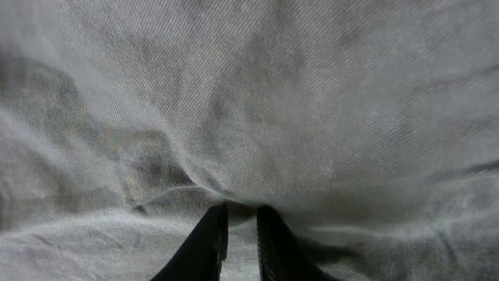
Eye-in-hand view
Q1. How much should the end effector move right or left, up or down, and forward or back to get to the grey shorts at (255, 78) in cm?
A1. 0.3 cm to the right; 4.6 cm up; 0.2 cm back

